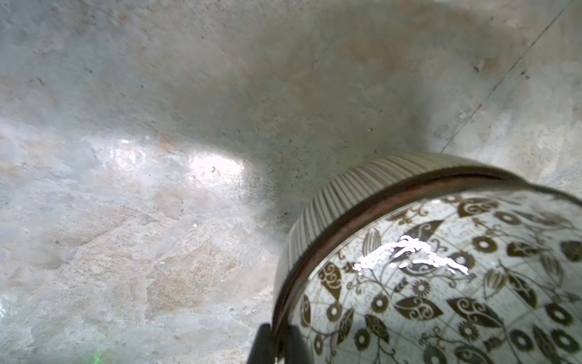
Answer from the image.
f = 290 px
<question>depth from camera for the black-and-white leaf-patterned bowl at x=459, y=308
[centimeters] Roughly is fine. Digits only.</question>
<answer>15</answer>
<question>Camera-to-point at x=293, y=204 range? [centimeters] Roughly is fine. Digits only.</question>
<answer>15</answer>
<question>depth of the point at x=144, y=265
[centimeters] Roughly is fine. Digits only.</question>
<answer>15</answer>
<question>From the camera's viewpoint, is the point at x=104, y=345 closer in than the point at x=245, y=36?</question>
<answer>no</answer>
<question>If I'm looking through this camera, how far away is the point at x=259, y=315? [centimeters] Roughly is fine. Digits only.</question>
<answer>19</answer>
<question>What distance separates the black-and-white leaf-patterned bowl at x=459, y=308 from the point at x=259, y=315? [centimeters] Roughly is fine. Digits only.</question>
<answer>11</answer>
